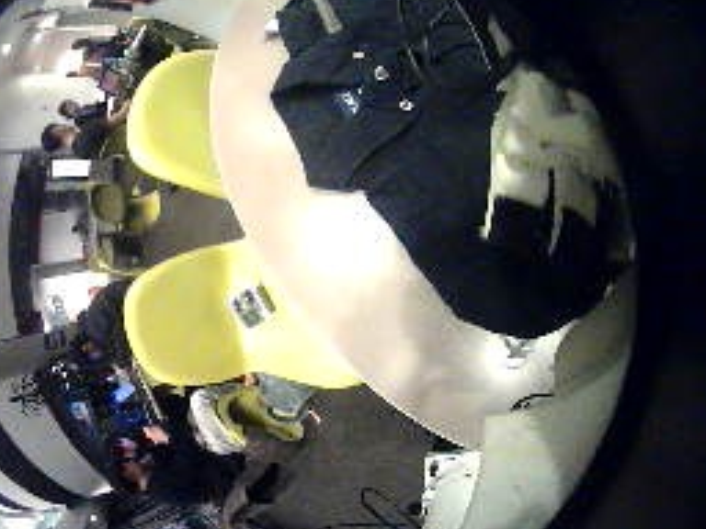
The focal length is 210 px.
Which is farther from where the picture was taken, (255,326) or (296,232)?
(255,326)

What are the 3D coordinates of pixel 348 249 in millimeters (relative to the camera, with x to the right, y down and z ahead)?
(-3, -13, 181)

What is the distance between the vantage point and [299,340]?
1.921 feet

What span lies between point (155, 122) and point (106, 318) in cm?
127.7

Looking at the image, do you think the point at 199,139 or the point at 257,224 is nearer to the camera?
the point at 257,224

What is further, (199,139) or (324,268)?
(199,139)

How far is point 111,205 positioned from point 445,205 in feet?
8.56

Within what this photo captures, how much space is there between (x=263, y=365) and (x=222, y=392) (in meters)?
0.69

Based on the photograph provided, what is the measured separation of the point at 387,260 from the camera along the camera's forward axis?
171 mm

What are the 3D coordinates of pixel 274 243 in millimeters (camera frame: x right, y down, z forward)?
(-80, -23, 206)

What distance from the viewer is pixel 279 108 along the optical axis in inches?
6.65

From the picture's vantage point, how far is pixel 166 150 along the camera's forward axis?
26.8cm

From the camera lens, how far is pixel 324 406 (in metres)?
1.11

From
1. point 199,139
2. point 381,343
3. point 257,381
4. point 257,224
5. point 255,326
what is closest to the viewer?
point 381,343

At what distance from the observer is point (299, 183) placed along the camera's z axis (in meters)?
0.19

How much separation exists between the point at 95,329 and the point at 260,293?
122.9cm

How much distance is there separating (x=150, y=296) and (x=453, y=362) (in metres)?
0.71

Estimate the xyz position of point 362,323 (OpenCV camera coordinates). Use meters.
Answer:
(0.010, 0.051, 0.182)

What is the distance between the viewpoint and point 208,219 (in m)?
1.36

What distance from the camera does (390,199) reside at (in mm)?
155

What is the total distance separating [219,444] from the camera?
0.68 meters

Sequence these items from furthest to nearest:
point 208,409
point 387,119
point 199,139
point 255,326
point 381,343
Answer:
point 208,409, point 255,326, point 199,139, point 381,343, point 387,119

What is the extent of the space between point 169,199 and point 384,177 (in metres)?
2.48
